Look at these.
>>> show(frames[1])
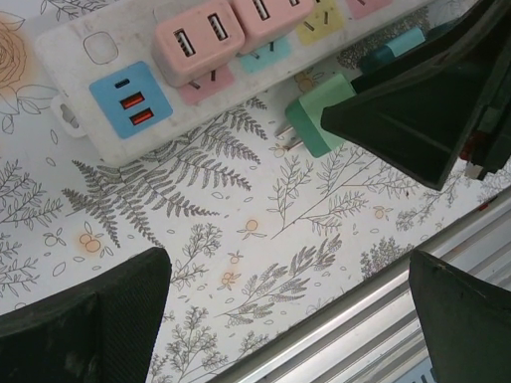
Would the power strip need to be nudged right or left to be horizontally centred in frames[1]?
right
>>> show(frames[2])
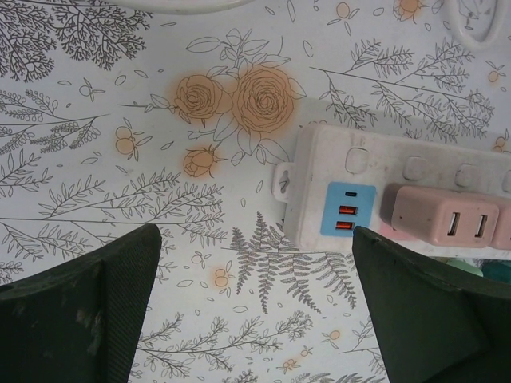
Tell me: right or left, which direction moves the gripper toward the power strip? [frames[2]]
right
